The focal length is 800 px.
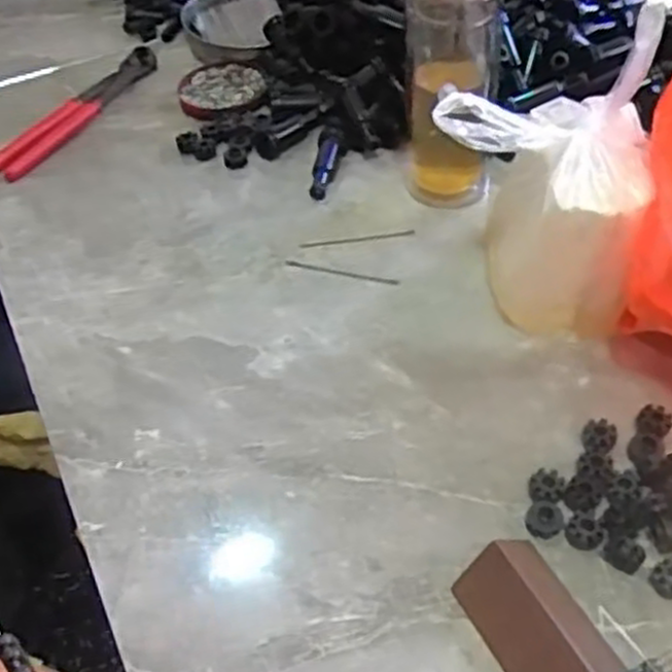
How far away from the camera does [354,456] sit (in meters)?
0.47

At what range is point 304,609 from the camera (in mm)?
405

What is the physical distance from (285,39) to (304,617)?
541 millimetres

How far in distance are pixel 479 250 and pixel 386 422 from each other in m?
0.17

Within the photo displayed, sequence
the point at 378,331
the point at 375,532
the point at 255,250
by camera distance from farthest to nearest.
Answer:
the point at 255,250
the point at 378,331
the point at 375,532

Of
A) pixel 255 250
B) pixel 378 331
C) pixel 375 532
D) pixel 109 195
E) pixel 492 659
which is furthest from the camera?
pixel 109 195

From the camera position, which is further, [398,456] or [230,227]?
[230,227]

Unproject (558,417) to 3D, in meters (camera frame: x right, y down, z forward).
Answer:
(0.133, 0.049, 0.472)

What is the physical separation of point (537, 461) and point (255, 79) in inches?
18.69

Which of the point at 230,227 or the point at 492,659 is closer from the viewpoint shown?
the point at 492,659

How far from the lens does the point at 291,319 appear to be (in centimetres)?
55.0

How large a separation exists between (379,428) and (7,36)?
667 millimetres

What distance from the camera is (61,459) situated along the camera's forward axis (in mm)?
483

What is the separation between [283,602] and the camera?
409mm

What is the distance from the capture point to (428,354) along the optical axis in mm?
520

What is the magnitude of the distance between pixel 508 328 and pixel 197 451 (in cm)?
21.5

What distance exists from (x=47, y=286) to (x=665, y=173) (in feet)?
1.40

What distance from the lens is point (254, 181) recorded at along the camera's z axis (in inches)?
26.46

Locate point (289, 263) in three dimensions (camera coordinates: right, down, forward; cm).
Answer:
(-3.3, -5.2, 59.3)

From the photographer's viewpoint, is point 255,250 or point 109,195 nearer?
point 255,250

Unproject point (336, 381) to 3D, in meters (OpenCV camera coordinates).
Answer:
(0.000, 0.030, 0.513)

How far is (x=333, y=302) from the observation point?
22.08 inches

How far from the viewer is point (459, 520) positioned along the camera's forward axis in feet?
1.42
